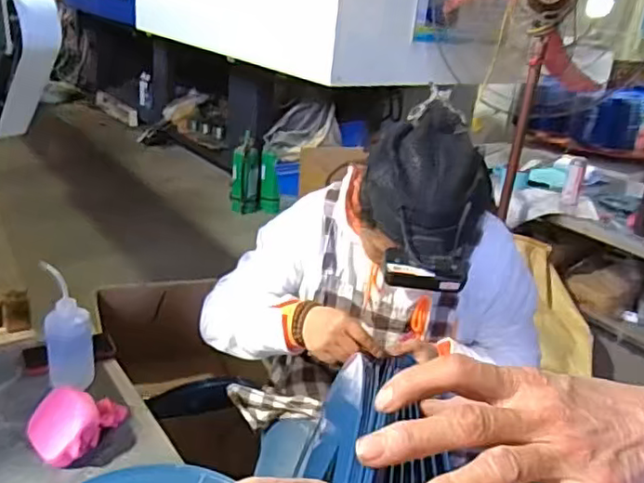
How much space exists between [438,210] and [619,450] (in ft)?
1.56

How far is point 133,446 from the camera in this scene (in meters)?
0.96

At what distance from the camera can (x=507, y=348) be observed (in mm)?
1029

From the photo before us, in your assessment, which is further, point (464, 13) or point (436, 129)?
point (464, 13)

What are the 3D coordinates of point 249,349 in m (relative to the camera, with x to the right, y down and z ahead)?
(-0.119, 0.177, 0.997)

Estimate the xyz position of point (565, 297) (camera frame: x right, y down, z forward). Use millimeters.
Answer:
(852, 197, 2133)

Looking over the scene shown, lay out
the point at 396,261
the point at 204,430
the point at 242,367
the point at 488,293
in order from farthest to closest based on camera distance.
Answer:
the point at 242,367 > the point at 204,430 > the point at 488,293 > the point at 396,261

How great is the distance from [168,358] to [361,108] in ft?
4.82

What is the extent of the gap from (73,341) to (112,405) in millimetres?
141

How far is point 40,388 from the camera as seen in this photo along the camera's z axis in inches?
41.80

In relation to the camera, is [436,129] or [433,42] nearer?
[436,129]

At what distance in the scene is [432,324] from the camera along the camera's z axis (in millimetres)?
1000

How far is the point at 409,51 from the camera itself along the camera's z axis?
2.43m

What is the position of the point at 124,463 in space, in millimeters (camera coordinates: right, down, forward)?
(-304, 340, 936)

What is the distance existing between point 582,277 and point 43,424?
2.15m

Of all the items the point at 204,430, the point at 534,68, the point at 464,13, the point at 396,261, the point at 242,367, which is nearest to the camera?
the point at 396,261

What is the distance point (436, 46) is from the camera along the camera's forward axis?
2349mm

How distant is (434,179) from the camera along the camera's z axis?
757 mm

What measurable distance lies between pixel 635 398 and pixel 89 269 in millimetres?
2561

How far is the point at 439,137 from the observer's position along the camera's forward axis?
792 millimetres

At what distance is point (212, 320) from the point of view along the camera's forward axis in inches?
40.80

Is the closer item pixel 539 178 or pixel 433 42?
pixel 433 42

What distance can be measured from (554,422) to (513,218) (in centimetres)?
216.2
